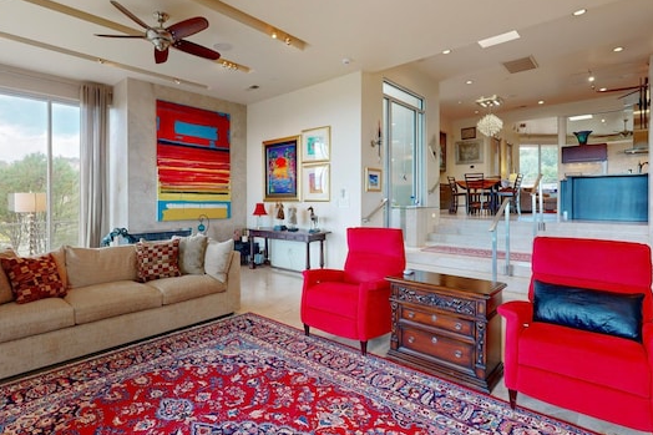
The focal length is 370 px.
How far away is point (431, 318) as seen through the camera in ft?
9.61

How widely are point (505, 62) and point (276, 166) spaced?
14.6ft

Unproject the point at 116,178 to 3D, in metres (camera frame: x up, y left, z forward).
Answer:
(0.64, 3.46, 5.79)

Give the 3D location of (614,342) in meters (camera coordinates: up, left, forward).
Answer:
(-0.73, -1.69, 2.35)

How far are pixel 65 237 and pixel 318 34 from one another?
497 cm

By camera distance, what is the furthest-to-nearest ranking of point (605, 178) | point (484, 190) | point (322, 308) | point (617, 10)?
point (484, 190)
point (605, 178)
point (617, 10)
point (322, 308)

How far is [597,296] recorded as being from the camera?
2567mm

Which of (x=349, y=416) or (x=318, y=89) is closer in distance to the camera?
(x=349, y=416)

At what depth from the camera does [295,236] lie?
5.87 m

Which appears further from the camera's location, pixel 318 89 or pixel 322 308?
pixel 318 89

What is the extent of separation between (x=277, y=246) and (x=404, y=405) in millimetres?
4699

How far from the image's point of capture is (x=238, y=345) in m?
3.31

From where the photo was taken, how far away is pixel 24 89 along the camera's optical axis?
5069mm

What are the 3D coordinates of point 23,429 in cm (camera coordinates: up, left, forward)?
(-123, 177, 207)

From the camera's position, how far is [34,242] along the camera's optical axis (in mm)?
5328

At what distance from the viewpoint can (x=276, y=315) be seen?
4.18 meters

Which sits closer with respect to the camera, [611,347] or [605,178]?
[611,347]

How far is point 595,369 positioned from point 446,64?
5.60m

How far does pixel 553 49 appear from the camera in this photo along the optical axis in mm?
5951

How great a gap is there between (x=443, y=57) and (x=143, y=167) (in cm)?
524

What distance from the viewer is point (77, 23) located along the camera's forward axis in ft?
12.2

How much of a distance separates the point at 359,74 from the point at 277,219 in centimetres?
299

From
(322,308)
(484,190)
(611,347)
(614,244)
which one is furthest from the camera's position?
(484,190)
